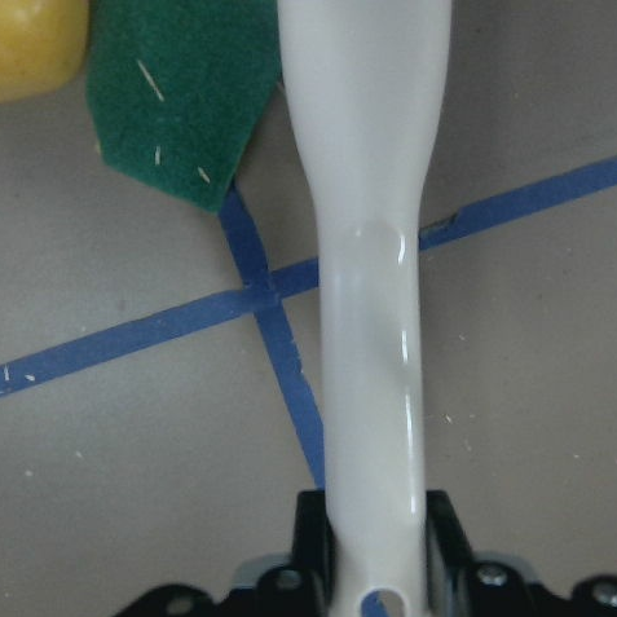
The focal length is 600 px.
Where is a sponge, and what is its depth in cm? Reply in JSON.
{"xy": [185, 71], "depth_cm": 17.1}
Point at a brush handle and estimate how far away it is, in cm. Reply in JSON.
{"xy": [364, 61], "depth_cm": 13.1}
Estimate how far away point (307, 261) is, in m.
0.19
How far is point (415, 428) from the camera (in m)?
0.14
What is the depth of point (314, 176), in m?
0.14
